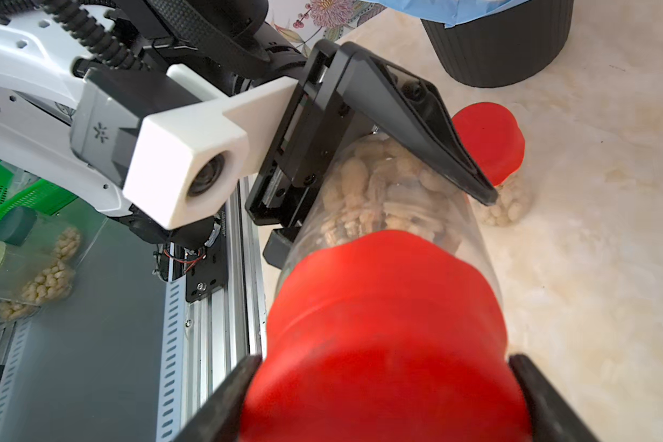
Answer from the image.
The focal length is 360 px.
**Question:** Camera distance of the red lid located at <385, 420>?
**Answer:** 72 mm

